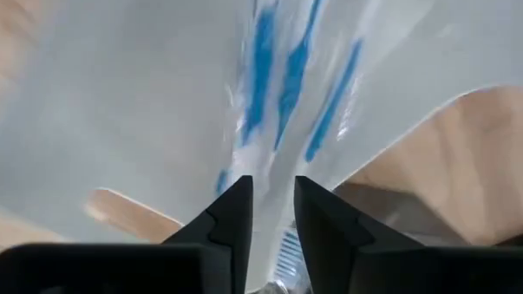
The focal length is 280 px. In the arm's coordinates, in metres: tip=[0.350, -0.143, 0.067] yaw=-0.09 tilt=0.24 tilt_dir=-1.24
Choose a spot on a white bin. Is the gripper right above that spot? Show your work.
White bin: at (143, 94)
Going straight down, the gripper lands at: (252, 100)
Offset right in the image ≈ -0.065 m
Offset up in the image ≈ 0.006 m
Image right, in the arm's axes = (cos(yaw), sin(yaw)) = (cos(-0.09), sin(-0.09)) = (0.996, -0.090)
Image up, in the arm's axes = (-sin(yaw), cos(yaw)) = (0.090, 0.996)
Move = offset right × image right + offset up × image up = -0.065 × (0.996, -0.090) + 0.006 × (0.090, 0.996) = (-0.064, 0.012) m
New position = tip + move = (0.350, -0.143) + (-0.064, 0.012) = (0.286, -0.131) m
Distance to move = √((-0.064)² + 0.012²) = 0.065 m
Lined up (within 0.02 m)? 0.065 ≥ 0.02, so no
